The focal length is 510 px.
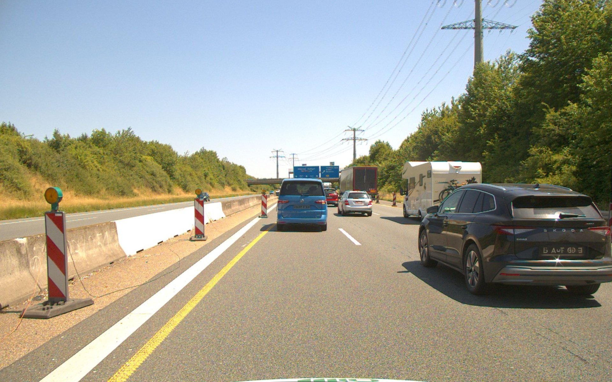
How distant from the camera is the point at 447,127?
7120 cm

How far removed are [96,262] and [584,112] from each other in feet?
82.5

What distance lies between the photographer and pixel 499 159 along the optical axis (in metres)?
43.8

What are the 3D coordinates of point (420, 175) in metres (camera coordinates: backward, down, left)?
(-25.36, -0.58, -5.41)

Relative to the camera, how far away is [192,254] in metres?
12.0

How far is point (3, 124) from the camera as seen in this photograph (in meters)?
72.5

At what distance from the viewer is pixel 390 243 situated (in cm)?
1470

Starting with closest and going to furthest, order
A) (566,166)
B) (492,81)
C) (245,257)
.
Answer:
(245,257) → (566,166) → (492,81)

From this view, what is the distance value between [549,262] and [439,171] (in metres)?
16.5

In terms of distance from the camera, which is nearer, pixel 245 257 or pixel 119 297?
pixel 119 297

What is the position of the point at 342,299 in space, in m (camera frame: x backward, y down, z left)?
(-7.17, 1.48, -0.44)

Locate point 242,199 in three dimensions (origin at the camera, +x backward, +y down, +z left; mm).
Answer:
(-38934, 836, 5202)

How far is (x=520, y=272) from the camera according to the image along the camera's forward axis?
6.60m

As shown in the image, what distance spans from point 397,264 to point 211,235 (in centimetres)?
800

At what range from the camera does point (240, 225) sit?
21195 millimetres

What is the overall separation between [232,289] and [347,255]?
4557 mm

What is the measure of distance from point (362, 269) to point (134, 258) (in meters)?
5.05

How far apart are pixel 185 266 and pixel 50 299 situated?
3.20 meters

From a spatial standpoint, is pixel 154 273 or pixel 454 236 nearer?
pixel 454 236

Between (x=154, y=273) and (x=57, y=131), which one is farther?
(x=57, y=131)

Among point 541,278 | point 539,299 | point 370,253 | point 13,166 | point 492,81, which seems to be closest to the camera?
point 541,278

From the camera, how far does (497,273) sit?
6.95m

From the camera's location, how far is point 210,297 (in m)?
7.14
